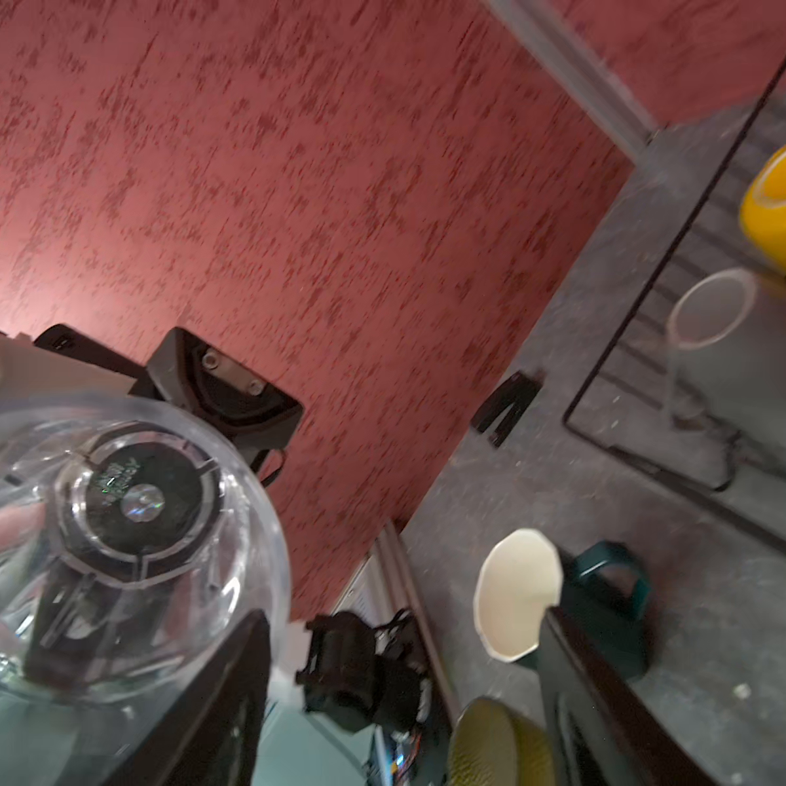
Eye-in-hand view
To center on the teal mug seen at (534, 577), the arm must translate right.
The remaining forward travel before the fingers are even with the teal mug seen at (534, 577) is 7 inches.
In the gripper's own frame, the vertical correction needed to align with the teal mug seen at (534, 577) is 8 inches down.
